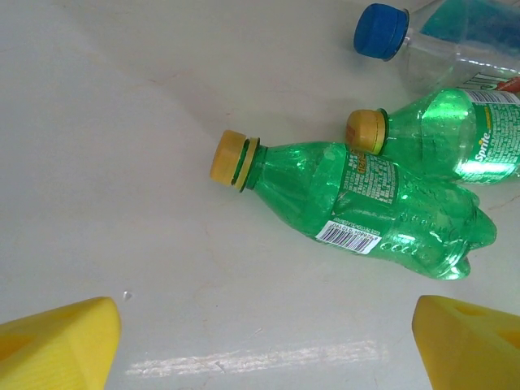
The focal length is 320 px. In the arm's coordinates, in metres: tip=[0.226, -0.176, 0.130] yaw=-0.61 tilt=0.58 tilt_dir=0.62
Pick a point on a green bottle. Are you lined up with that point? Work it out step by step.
Green bottle: at (351, 201)
Spot straight below the gripper: (227, 266)
Gap right in the image ~ 0.055 m
Gap up in the image ~ 0.036 m
Image right, in the arm's axes = (cos(yaw), sin(yaw)) = (cos(-0.61), sin(-0.61)) = (0.820, -0.573)
Image up, in the arm's axes = (-sin(yaw), cos(yaw)) = (0.573, 0.820)
Move = gap right * image right + gap up * image up = 0.055 * (0.820, -0.573) + 0.036 * (0.573, 0.820) = (0.066, -0.002) m
Target = tip + move = (0.226, -0.176) + (0.066, -0.002) = (0.292, -0.178) m
Distance to move = sqrt(0.066**2 + (-0.002)**2) = 0.066 m
Lined up (within 0.02 m)? 0.066 >= 0.02, so no
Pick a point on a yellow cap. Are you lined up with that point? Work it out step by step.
Yellow cap: at (366, 123)
Spot straight below the gripper: (227, 266)
Gap right in the image ~ 0.081 m
Gap up in the image ~ 0.086 m
Image right, in the arm's axes = (cos(yaw), sin(yaw)) = (cos(-0.61), sin(-0.61)) = (0.820, -0.573)
Image up, in the arm's axes = (-sin(yaw), cos(yaw)) = (0.573, 0.820)
Move = gap right * image right + gap up * image up = 0.081 * (0.820, -0.573) + 0.086 * (0.573, 0.820) = (0.116, 0.024) m
Target = tip + move = (0.226, -0.176) + (0.116, 0.024) = (0.342, -0.152) m
Distance to move = sqrt(0.116**2 + 0.024**2) = 0.118 m
Lined up (within 0.02 m)? 0.118 >= 0.02, so no
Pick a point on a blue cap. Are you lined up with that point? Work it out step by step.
Blue cap: at (382, 28)
Spot straight below the gripper: (227, 266)
Gap right in the image ~ 0.090 m
Gap up in the image ~ 0.143 m
Image right, in the arm's axes = (cos(yaw), sin(yaw)) = (cos(-0.61), sin(-0.61)) = (0.820, -0.573)
Image up, in the arm's axes = (-sin(yaw), cos(yaw)) = (0.573, 0.820)
Move = gap right * image right + gap up * image up = 0.090 * (0.820, -0.573) + 0.143 * (0.573, 0.820) = (0.156, 0.066) m
Target = tip + move = (0.226, -0.176) + (0.156, 0.066) = (0.382, -0.110) m
Distance to move = sqrt(0.156**2 + 0.066**2) = 0.169 m
Lined up (within 0.02 m)? 0.169 >= 0.02, so no
